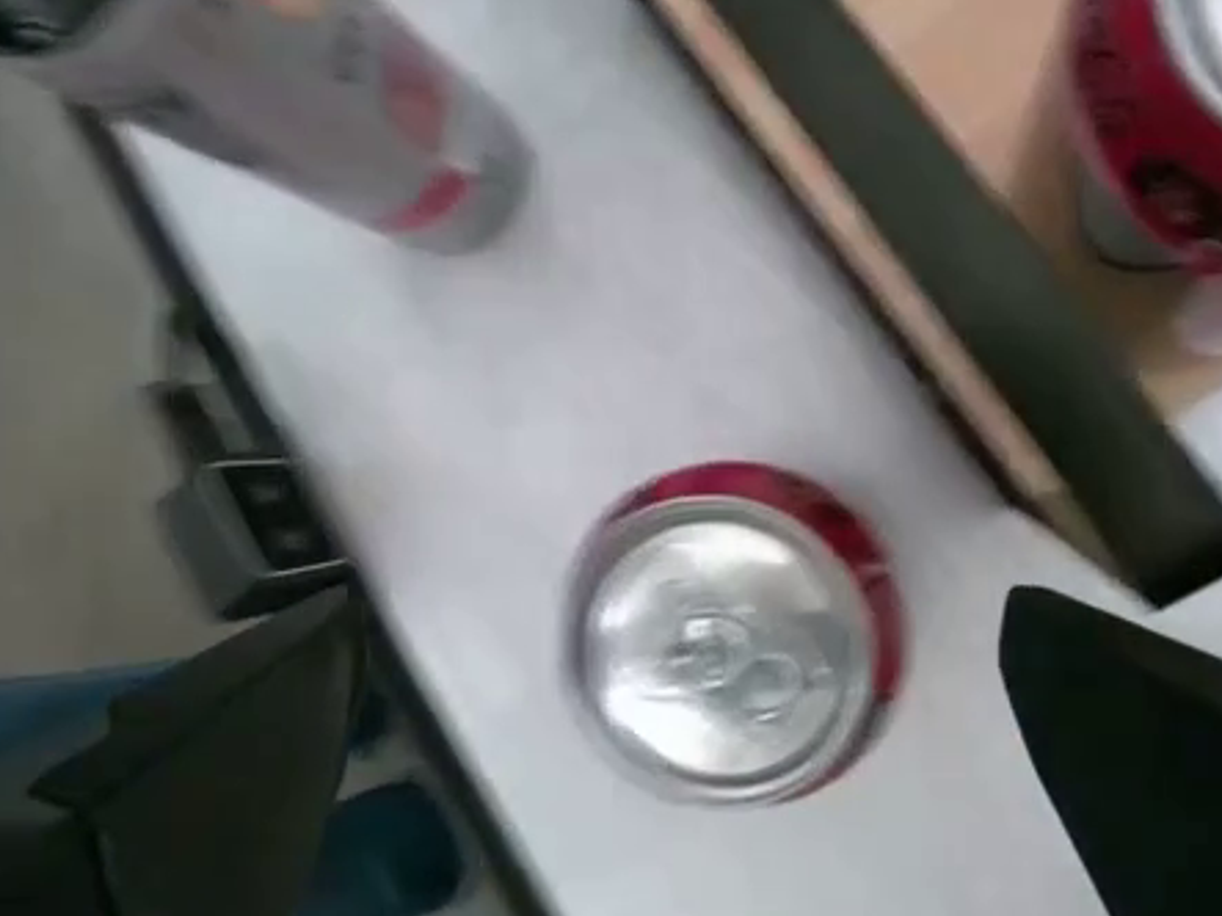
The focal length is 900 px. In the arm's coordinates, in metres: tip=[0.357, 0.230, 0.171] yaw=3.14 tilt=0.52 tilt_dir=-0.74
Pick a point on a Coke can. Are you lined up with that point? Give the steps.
Coke can: pixel (737, 622)
Going straight down, the gripper lands at: (775, 585)
Offset right in the picture: about -0.007 m
Offset up in the picture: about -0.006 m
Picture right, in the arm's axes = (cos(yaw), sin(yaw)) = (cos(3.14), sin(3.14)) = (-1.000, 0.002)
Picture up, in the arm's axes = (-sin(yaw), cos(yaw)) = (-0.002, -1.000)
Move = offset right * picture right + offset up * picture up = -0.007 * (-1.000, 0.002) + (-0.006) * (-0.002, -1.000) = (0.007, 0.006) m
Target = tip + move = (0.357, 0.230) + (0.007, 0.006) = (0.364, 0.236) m
Distance to move = sqrt(0.007^2 + 0.006^2) = 0.009 m
Lined up (within 0.02 m)? 0.009 < 0.02, so yes
